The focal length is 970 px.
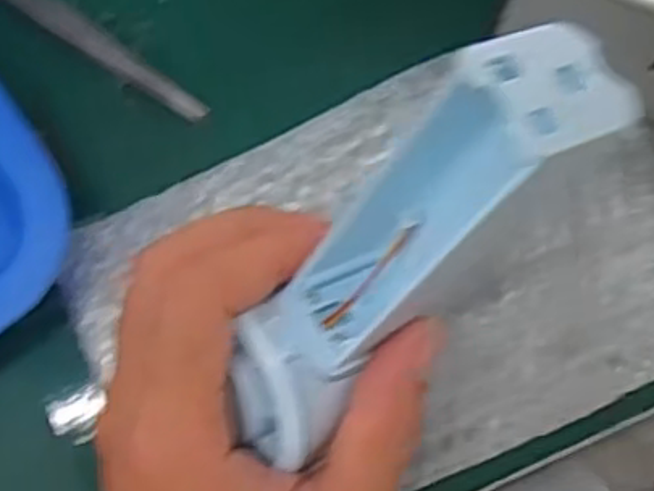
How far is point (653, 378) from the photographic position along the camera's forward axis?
32.3 cm

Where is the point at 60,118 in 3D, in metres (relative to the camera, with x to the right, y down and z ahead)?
(-0.092, -0.044, 0.331)

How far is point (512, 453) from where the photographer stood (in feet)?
1.027

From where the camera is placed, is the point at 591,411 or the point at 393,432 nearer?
the point at 393,432

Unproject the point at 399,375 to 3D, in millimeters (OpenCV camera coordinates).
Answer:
(18, 34, 253)

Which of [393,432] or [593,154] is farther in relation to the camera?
[593,154]

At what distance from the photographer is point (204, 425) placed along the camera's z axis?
24.1 centimetres

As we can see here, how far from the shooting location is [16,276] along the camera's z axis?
0.296 m

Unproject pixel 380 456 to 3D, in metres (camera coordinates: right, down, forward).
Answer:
(0.013, 0.054, 0.251)

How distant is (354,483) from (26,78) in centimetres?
17.9

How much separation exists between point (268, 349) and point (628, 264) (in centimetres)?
13.7

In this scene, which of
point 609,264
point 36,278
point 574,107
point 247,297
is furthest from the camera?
point 609,264

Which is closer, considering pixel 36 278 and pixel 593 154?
pixel 36 278

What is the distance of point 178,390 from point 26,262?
87 millimetres

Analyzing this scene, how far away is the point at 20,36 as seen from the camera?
330 mm

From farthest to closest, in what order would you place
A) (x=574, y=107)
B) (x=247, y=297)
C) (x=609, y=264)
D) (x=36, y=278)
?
(x=609, y=264)
(x=36, y=278)
(x=247, y=297)
(x=574, y=107)

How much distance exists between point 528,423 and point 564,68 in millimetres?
148

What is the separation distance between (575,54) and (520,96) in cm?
2.0

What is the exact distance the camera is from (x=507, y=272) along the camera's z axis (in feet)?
1.037

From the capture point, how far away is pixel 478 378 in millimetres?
312

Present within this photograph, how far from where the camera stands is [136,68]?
1.076 feet

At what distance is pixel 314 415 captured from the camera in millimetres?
253

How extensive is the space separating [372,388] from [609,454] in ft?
2.690
